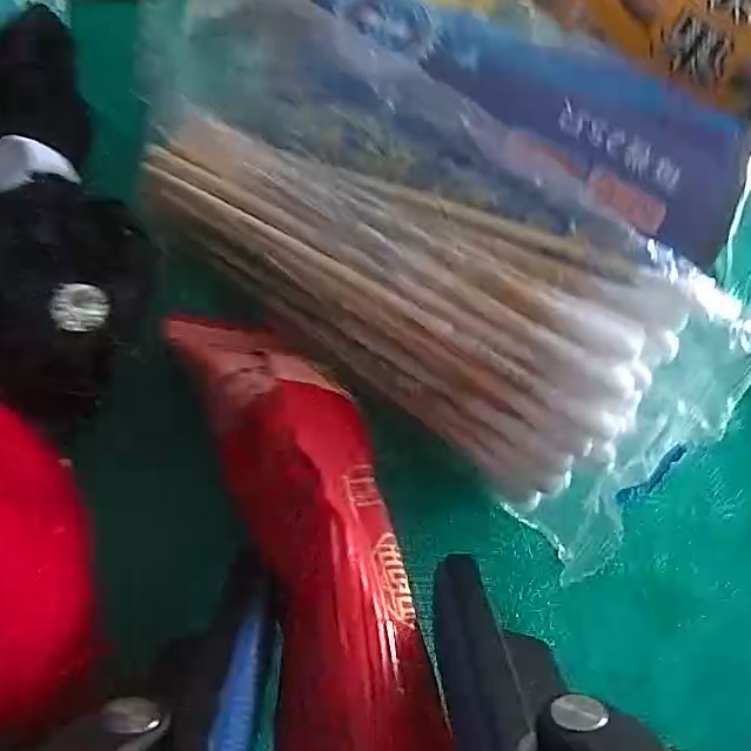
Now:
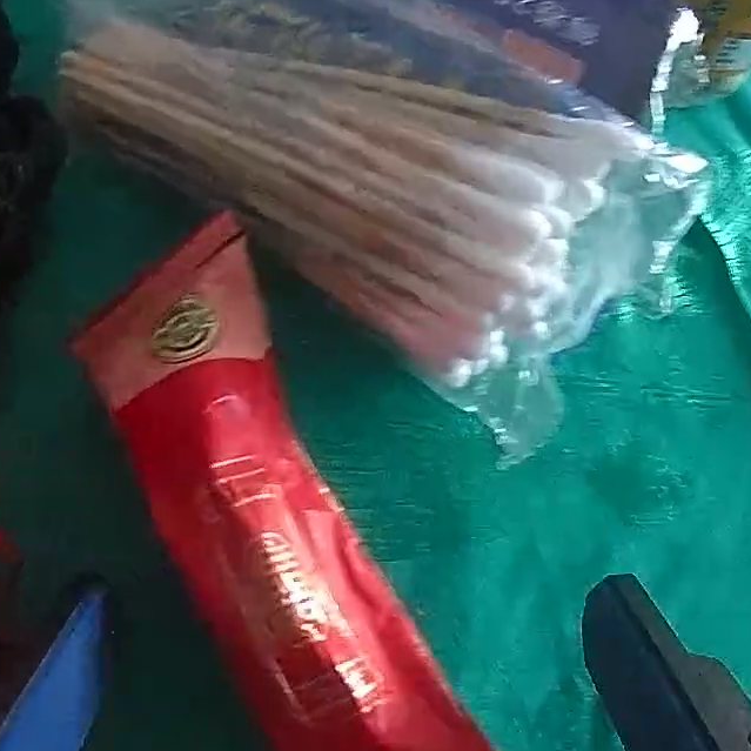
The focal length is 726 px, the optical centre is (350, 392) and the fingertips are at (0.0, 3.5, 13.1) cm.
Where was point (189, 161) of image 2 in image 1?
[288, 282]
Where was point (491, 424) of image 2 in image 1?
[553, 541]
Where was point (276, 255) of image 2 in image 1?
[370, 381]
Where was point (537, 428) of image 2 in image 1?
[597, 549]
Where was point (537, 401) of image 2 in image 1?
[600, 526]
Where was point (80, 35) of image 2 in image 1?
[165, 130]
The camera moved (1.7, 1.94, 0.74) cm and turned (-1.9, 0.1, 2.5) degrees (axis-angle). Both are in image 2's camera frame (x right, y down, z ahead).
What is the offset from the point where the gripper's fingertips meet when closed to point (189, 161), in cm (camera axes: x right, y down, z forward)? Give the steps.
In image 1: (288, 282)
Lens distortion: too large to triangulate
Depth by eye ≈ 13.8 cm
Right of the camera ≈ -3.2 cm
Down from the camera ≈ -4.6 cm
From the fingertips = (right, down, depth) - fingertips = (-3.2, -4.6, 13.8) - (0.0, 3.5, 13.1) = (-3.2, -8.1, 0.7) cm
Between the fingers? no
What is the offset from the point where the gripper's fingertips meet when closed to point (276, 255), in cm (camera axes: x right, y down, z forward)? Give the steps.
In image 1: (370, 381)
Lens distortion: small
Without the rotation = (370, 381) rotated by (1.9, -0.1, -2.5) degrees = (368, 356)
Shift in y = 356 - 255 = 101 px
Pixels from centre = 356 - 392 = -36 px
Depth = (focal length * move down - pixels from centre * move ahead) / shift = (726 * 1.94 - (-36) * 0.74) / 101 = (1408.44 - (-26.64)) / 101 = 1435.08 / 101 = 14.2 cm
Right of the camera = (x - centre x) * depth / focal length = (276 - 350) * 14.2 / 726 = -1.4 cm
Down from the camera = (y - centre y) * depth / focal length = (255 - 392) * 14.2 / 726 = -2.7 cm
From the fingertips = (right, down, depth) - fingertips = (-1.4, -2.7, 14.2) - (0.0, 3.5, 13.1) = (-1.4, -6.2, 1.1) cm
Between the fingers? no
